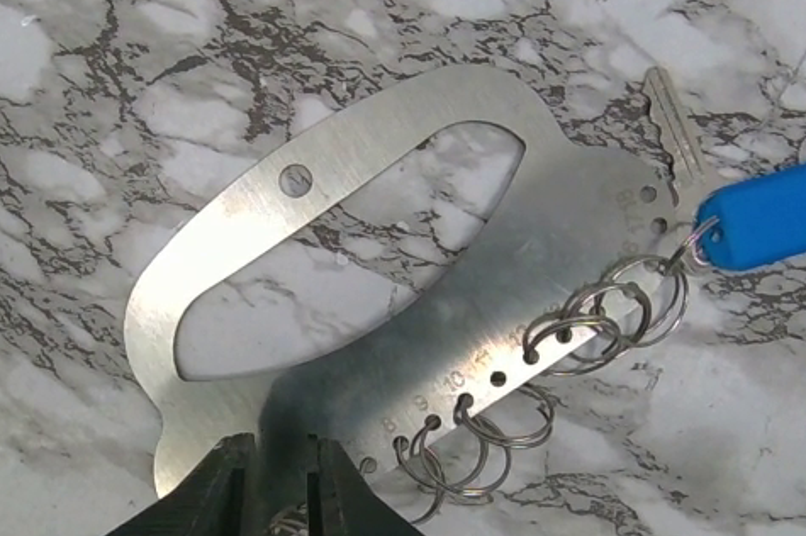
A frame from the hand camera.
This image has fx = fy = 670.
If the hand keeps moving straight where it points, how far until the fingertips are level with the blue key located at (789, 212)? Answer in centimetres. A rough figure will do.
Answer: The blue key located at (789, 212): 6 centimetres.
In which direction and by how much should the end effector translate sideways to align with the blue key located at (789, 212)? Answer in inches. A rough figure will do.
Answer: My estimate is 5 inches right.
